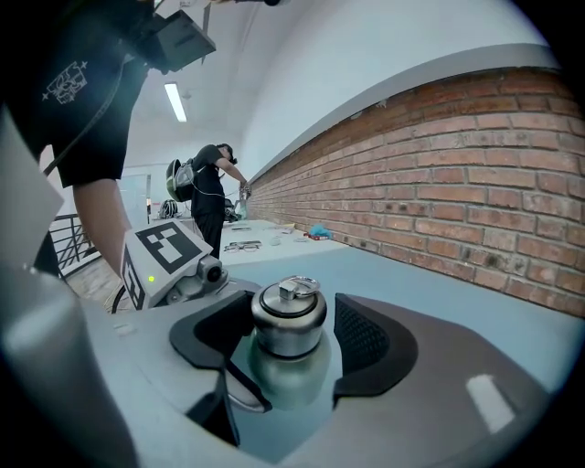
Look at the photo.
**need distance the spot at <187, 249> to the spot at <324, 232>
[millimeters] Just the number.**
735

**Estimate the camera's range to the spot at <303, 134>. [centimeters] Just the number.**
76.7

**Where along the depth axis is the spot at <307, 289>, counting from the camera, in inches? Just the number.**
3.3

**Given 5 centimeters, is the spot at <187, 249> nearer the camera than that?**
nope

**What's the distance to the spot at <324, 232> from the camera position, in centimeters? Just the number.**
79.6

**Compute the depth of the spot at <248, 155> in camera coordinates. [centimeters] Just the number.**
238.1

